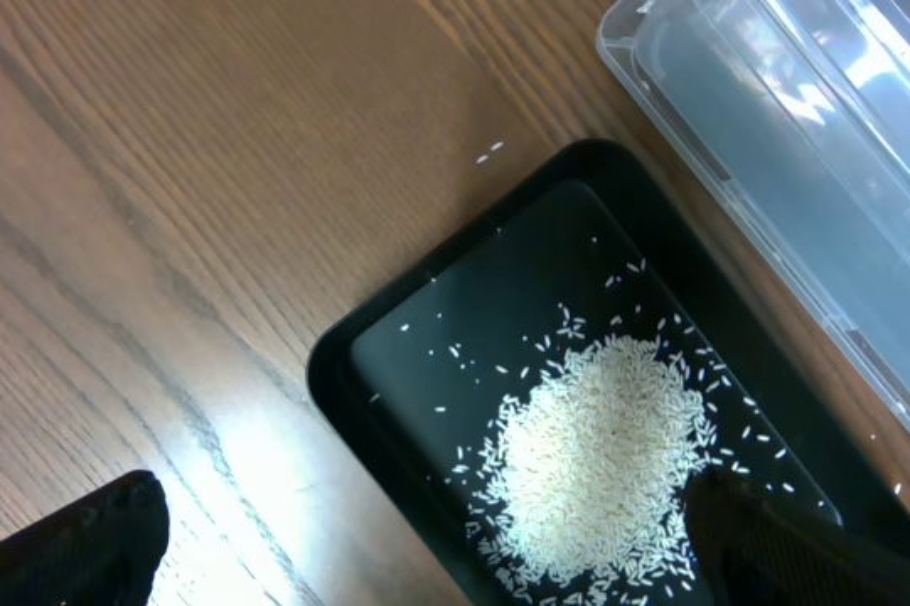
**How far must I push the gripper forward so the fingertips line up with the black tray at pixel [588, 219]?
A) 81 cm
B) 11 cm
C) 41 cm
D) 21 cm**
D)

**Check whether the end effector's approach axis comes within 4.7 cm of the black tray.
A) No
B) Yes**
A)

